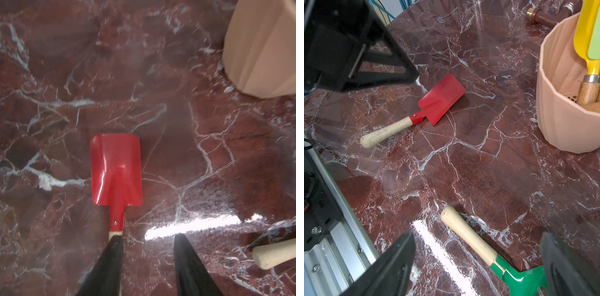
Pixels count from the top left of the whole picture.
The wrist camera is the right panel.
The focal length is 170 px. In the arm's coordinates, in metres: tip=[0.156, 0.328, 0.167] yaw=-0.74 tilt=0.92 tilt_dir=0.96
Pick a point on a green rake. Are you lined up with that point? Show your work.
Green rake: pixel (521, 280)
Spot straight below the gripper: (495, 235)
Offset right in the image ≈ 0.030 m
Offset up in the image ≈ -0.046 m
Image right, in the arm's axes = (cos(yaw), sin(yaw)) = (cos(-0.74), sin(-0.74)) = (0.738, -0.674)
Image up, in the arm's axes = (-sin(yaw), cos(yaw)) = (0.674, 0.738)
Move = offset right × image right + offset up × image up = 0.030 × (0.738, -0.674) + (-0.046) × (0.674, 0.738) = (-0.009, -0.054) m
Goal = tip + move = (0.156, 0.328) + (-0.009, -0.054) = (0.147, 0.274) m
Length of the move = √((-0.009)² + (-0.054)²) = 0.055 m
Lined up (within 0.02 m)? 0.055 ≥ 0.02, so no
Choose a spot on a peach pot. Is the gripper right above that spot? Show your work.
Peach pot: pixel (577, 120)
Spot straight below the gripper: (495, 235)
Offset right in the image ≈ 0.091 m
Offset up in the image ≈ 0.096 m
Image right, in the arm's axes = (cos(yaw), sin(yaw)) = (cos(-0.74), sin(-0.74)) = (0.738, -0.674)
Image up, in the arm's axes = (-sin(yaw), cos(yaw)) = (0.674, 0.738)
Move = offset right × image right + offset up × image up = 0.091 × (0.738, -0.674) + 0.096 × (0.674, 0.738) = (0.132, 0.010) m
Goal = tip + move = (0.156, 0.328) + (0.132, 0.010) = (0.288, 0.338) m
Length of the move = √(0.132² + 0.010²) = 0.132 m
Lined up (within 0.02 m)? 0.132 ≥ 0.02, so no
